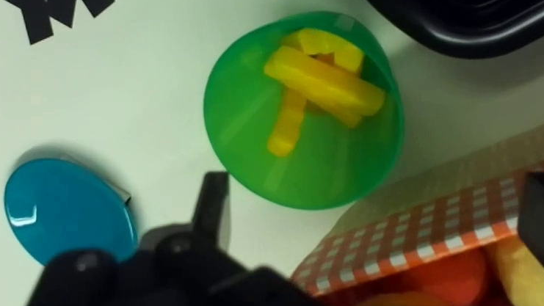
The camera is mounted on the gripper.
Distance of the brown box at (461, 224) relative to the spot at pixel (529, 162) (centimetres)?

5

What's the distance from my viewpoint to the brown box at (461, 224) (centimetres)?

20

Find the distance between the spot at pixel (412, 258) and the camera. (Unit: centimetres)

20

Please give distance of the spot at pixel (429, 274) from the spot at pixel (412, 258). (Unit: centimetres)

5

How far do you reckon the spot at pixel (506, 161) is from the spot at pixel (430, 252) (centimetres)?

7

